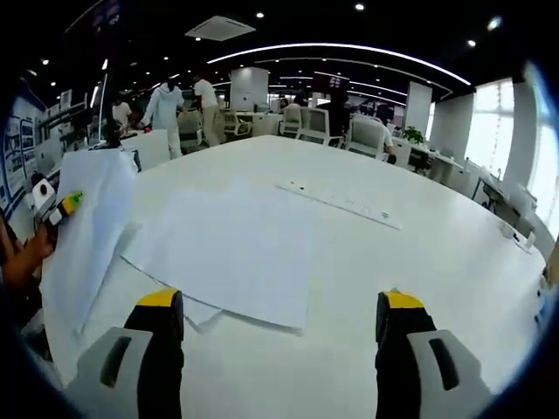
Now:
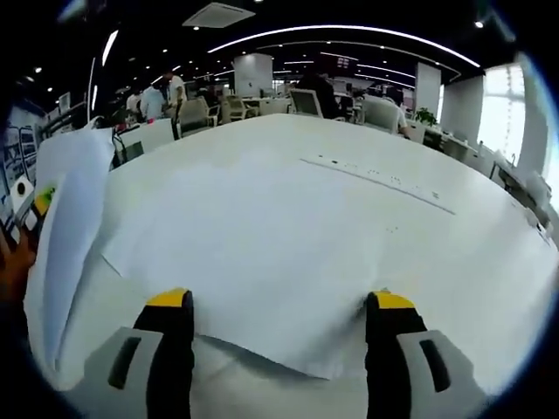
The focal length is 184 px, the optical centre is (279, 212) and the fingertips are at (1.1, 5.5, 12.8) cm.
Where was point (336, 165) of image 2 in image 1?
[314, 194]
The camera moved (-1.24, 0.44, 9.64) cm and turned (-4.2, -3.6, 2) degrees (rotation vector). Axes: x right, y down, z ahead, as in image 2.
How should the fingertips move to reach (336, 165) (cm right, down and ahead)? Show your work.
Same point in image 1: (314, 194)
Lens distortion: too large to triangulate
Depth by eye ≈ 30.4 cm
Right of the camera ≈ 9.9 cm
Down from the camera ≈ -8.2 cm
Offset = (right, down, depth) - fingertips = (9.9, -8.2, 30.4) - (1.1, 5.5, 12.8) = (8.8, -13.7, 17.6) cm
Is that point where the fingertips would close? no
